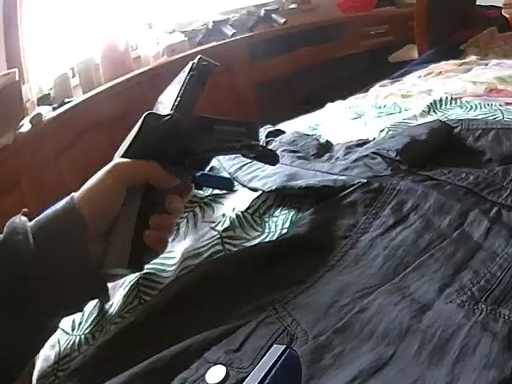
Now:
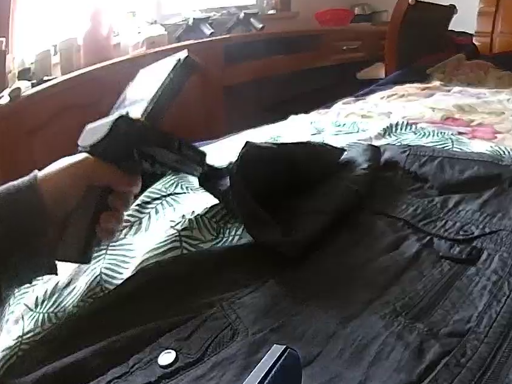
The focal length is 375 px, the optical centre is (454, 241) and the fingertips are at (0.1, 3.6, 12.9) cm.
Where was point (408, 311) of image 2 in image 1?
[487, 296]
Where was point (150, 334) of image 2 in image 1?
[196, 349]
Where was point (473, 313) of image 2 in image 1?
out of view
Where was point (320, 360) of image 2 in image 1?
[395, 361]
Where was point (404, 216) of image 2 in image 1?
[465, 183]
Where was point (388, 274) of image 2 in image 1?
[458, 257]
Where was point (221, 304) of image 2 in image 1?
[273, 306]
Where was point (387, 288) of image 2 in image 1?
[459, 272]
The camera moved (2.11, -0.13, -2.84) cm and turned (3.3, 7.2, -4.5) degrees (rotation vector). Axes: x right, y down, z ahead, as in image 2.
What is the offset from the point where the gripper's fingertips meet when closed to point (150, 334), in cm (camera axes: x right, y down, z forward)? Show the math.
In image 1: (196, 349)
Lens distortion: too large to triangulate
Estimated depth ≈ 18.2 cm
Right of the camera ≈ -20.2 cm
Down from the camera ≈ 6.2 cm
From the fingertips = (right, down, depth) − fingertips = (-20.2, 6.2, 18.2) − (0.1, 3.6, 12.9) = (-20.3, 2.6, 5.3) cm
Between the fingers? no
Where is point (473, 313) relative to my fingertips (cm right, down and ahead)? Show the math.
In image 1: out of view, so can't triangulate
Estimated depth ≈ 26.3 cm
Right of the camera = (x − centre x) × depth ÷ focal length = (473 − 454) × 26.3 ÷ 375 = 1.3 cm
Down from the camera = (y − centre y) × depth ÷ focal length = (313 − 241) × 26.3 ÷ 375 = 5.0 cm
From the fingertips = (right, down, depth) − fingertips = (1.3, 5.0, 26.3) − (0.1, 3.6, 12.9) = (1.2, 1.4, 13.4) cm
Between the fingers? no
